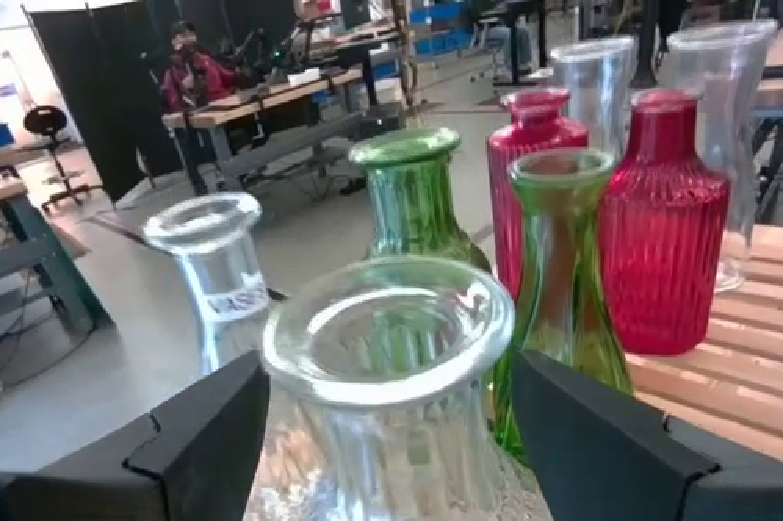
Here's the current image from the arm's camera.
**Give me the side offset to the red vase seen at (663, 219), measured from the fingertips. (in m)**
right: 0.135

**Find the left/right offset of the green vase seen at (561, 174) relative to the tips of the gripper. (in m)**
right: 0.062

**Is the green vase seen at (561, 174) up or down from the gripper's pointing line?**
up

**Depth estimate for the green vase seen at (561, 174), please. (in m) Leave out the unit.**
0.175

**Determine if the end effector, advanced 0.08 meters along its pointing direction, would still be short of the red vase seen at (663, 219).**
yep

